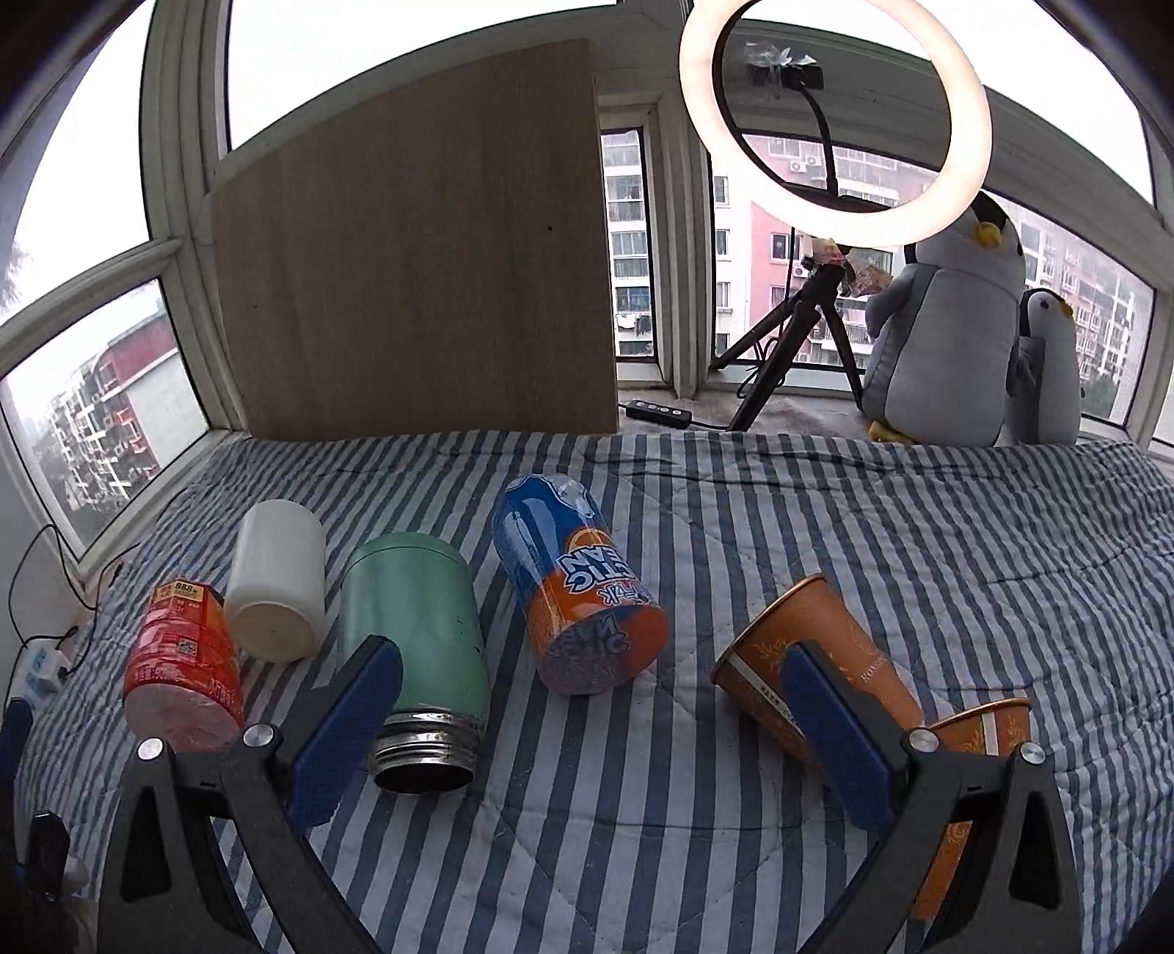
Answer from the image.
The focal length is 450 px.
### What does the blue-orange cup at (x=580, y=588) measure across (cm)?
Probably around 5.5 cm.

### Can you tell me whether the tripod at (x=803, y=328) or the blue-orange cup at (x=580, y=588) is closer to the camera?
The closer one is the blue-orange cup.

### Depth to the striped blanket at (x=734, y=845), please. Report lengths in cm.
Its depth is about 14.8 cm.

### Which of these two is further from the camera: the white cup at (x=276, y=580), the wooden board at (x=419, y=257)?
the wooden board

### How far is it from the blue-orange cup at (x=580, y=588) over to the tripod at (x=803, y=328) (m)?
Around 0.308 m, point to point.

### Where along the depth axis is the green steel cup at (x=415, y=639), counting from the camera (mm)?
That's 180 mm.

